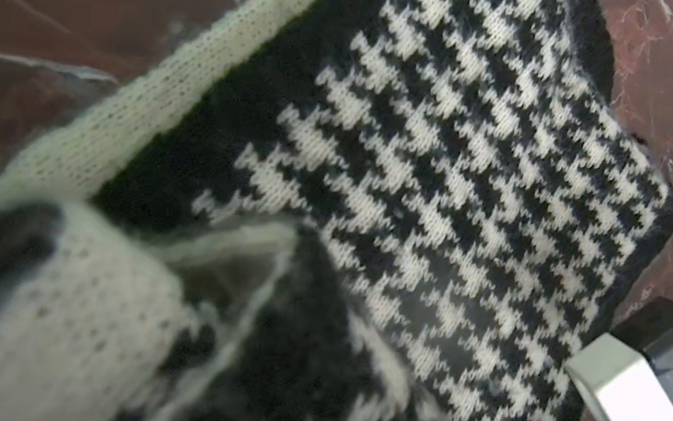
From the camera, how far is the scarf located at 445,144?
(a) 3 inches
(b) 8 inches
(c) 4 inches
(d) 5 inches
b
From the spot at 226,168, how far is the scarf located at 445,144?
(a) 3 inches
(b) 2 inches
a
farther from camera: the spot at 560,335 or the spot at 578,380?
(a) the spot at 560,335
(b) the spot at 578,380
a
Could you work out the distance between the spot at 560,335 and the spot at 567,120?
(a) 2 inches
(b) 4 inches
b
